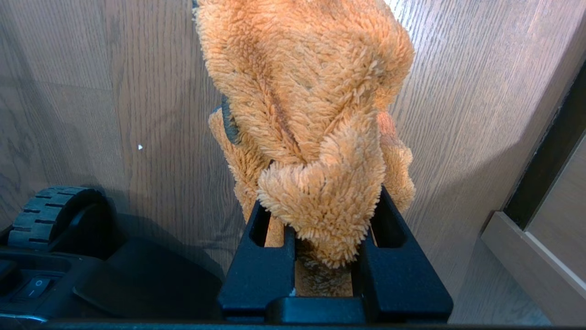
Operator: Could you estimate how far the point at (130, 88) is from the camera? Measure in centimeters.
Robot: 37 centimeters
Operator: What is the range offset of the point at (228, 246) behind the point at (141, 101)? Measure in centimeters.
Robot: 9 centimeters
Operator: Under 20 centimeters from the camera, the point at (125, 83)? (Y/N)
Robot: N
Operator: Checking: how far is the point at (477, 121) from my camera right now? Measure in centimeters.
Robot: 38 centimeters
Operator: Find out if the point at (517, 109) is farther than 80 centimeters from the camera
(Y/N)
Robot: N
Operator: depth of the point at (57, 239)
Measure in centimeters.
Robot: 36 centimeters
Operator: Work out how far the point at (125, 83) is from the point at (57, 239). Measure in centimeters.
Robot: 21 centimeters
